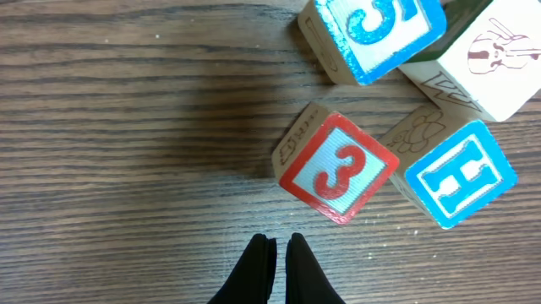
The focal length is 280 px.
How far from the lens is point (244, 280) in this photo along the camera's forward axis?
63mm

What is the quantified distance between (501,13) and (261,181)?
0.097 metres

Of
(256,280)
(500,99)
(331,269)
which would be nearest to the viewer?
(256,280)

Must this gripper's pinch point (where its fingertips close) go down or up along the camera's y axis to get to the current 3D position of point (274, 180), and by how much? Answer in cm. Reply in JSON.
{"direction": "up", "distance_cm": 2.2}

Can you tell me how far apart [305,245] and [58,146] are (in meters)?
0.107

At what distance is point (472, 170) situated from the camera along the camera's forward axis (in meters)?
0.091

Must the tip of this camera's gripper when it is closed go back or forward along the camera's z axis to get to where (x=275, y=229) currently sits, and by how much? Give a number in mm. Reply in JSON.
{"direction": "forward", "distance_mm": 33}

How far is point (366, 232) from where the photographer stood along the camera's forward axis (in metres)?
0.131

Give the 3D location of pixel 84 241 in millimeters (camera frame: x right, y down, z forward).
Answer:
(-86, 40, 124)

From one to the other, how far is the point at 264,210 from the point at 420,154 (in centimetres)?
6.8

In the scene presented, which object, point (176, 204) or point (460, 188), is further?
point (176, 204)

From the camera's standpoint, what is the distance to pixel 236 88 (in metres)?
0.109

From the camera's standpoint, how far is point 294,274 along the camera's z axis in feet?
0.221

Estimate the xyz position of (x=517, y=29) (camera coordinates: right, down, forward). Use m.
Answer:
(0.072, -0.036, 0.079)

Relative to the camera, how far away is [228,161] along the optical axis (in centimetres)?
11.8

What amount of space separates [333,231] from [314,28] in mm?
89

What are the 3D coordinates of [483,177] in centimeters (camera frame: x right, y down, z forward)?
(7.2, 0.8, 9.2)

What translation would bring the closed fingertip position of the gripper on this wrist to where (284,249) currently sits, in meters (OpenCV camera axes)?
(0.007, 0.013, 0.036)

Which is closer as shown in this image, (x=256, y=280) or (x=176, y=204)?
(x=256, y=280)

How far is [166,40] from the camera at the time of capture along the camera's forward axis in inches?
4.07

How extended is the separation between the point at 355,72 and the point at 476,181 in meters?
0.058

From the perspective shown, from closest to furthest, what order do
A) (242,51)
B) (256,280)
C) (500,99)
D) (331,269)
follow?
(256,280) → (500,99) → (242,51) → (331,269)

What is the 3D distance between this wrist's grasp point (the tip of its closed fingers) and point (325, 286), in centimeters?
3.7

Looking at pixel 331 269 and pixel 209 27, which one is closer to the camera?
pixel 209 27

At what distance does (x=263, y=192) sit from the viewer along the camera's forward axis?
122 mm

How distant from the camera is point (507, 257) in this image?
13.9 centimetres
